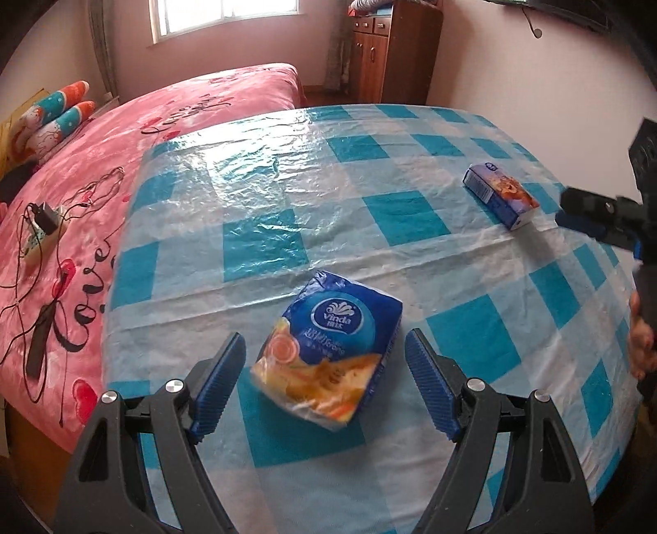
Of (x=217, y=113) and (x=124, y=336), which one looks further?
(x=217, y=113)

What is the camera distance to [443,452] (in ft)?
0.312

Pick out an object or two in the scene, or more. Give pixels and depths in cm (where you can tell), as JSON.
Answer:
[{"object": "wooden cabinet", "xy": [386, 54]}, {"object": "charger", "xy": [42, 217]}, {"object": "blue-and-white checked tablecloth", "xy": [369, 185], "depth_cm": 21.2}, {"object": "pink cover", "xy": [122, 164], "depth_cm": 44.2}, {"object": "crumpled blue Vinda tissue pack", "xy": [328, 349], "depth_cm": 11.7}]

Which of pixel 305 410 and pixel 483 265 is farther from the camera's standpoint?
pixel 483 265

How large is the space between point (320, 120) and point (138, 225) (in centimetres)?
25.3

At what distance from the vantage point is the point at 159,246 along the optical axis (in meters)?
0.170

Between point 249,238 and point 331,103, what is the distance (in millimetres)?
2125

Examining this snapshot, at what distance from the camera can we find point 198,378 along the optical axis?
76mm

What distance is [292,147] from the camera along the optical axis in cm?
24.9

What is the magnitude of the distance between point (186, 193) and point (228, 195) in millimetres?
49

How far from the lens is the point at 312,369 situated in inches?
4.39

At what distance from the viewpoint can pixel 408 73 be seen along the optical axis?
1.091 meters

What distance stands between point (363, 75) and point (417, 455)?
2.014 metres

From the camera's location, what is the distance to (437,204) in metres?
0.200

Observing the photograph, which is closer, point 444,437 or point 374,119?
point 444,437

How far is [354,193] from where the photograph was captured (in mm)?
204

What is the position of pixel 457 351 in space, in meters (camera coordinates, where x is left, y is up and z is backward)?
(-0.078, -0.049, -0.128)

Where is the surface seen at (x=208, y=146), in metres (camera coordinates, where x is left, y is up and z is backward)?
(0.141, 0.148, -0.258)
